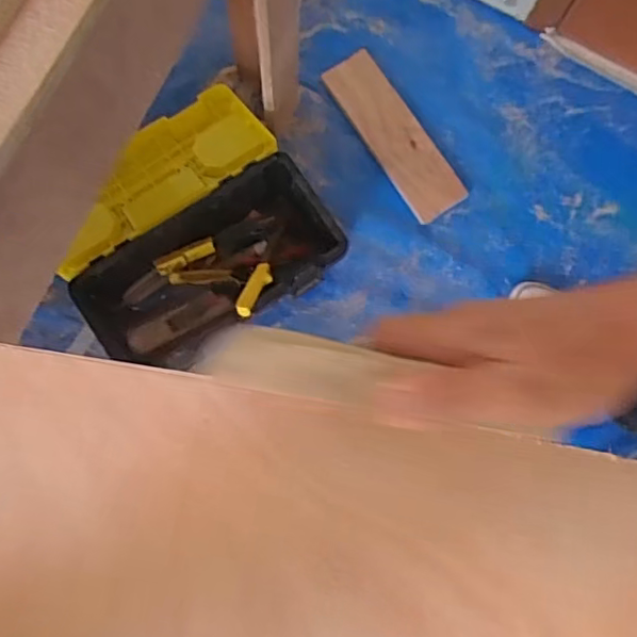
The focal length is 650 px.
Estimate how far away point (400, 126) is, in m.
1.203
